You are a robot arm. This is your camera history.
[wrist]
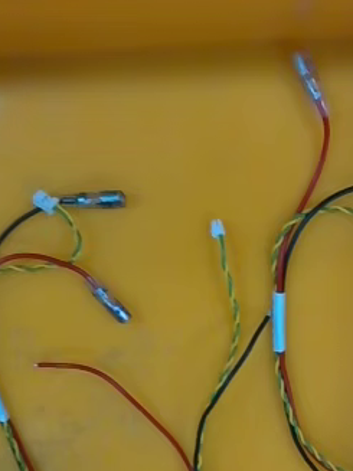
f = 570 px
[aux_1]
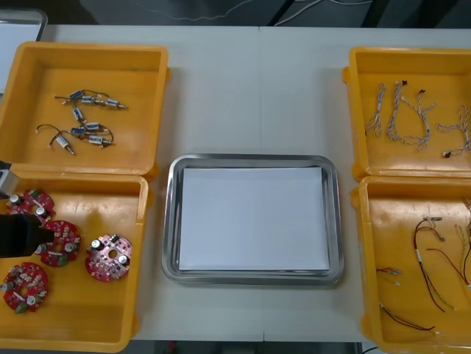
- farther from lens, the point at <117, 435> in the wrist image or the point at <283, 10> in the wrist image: the point at <117, 435> in the wrist image
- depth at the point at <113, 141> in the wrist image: 20.8 cm
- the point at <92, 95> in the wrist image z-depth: 20.6 cm
